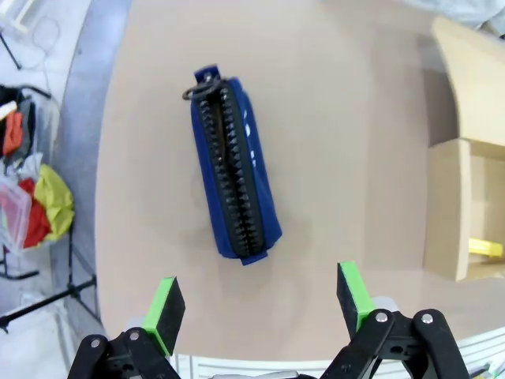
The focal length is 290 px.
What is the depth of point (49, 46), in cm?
128.8
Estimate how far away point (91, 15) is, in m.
1.300
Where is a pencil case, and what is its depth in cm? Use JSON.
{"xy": [233, 200], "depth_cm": 26.8}
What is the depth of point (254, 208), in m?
0.274
